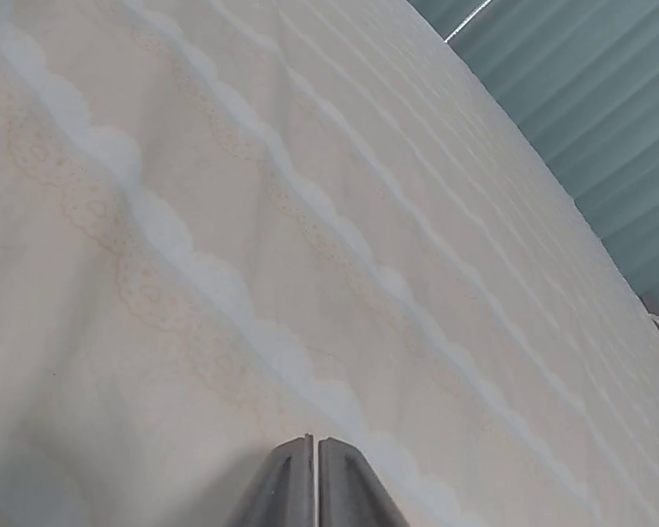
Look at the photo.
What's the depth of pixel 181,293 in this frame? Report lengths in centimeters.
11.5
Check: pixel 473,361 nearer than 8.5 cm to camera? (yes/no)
No
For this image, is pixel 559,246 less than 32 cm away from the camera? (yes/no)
No
